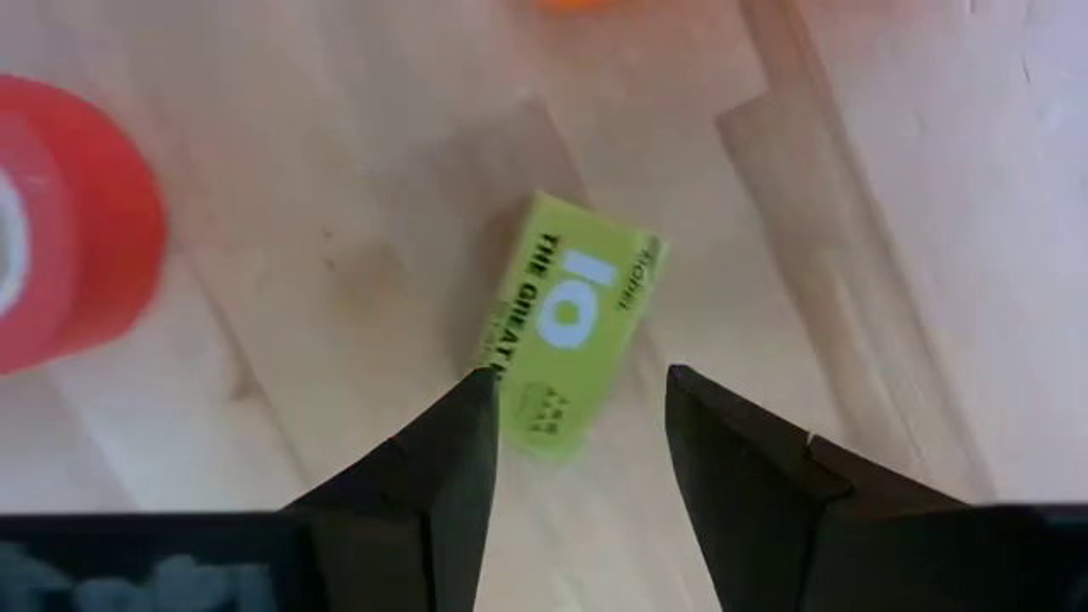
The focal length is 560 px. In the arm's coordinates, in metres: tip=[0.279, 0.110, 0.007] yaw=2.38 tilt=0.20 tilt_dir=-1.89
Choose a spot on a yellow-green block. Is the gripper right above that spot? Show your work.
Yellow-green block: pixel (570, 347)
Where the gripper would land: (594, 380)
Gap right in the picture ≈ -0.005 m
Gap up in the picture ≈ 0.007 m
Picture right, in the arm's axes = (cos(yaw), sin(yaw)) = (cos(2.38), sin(2.38)) = (-0.724, 0.690)
Picture up, in the arm's axes = (-sin(yaw), cos(yaw)) = (-0.690, -0.724)
Move = gap right × picture right + gap up × picture up = -0.005 × (-0.724, 0.690) + 0.007 × (-0.690, -0.724) = (-0.001, -0.009) m
Goal = tip + move = (0.279, 0.110) + (-0.001, -0.009) = (0.278, 0.101) m
Length of the move = √((-0.001)² + (-0.009)²) = 0.009 m
Lined up (within 0.02 m)? 0.009 < 0.02, so yes
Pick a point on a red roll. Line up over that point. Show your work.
Red roll: pixel (68, 221)
Where the gripper would land: (594, 380)
Gap right in the picture ≈ -0.098 m
Gap up in the picture ≈ 0.034 m
Picture right, in the arm's axes = (cos(yaw), sin(yaw)) = (cos(2.38), sin(2.38)) = (-0.724, 0.690)
Picture up, in the arm's axes = (-sin(yaw), cos(yaw)) = (-0.690, -0.724)
Move = gap right × picture right + gap up × picture up = -0.098 × (-0.724, 0.690) + 0.034 × (-0.690, -0.724) = (0.047, -0.092) m
Goal = tip + move = (0.279, 0.110) + (0.047, -0.092) = (0.326, 0.018) m
Length of the move = √(0.047² + (-0.092)²) = 0.103 m
Lined up before moving (within 0.02 m)? 0.103 ≥ 0.02, so no
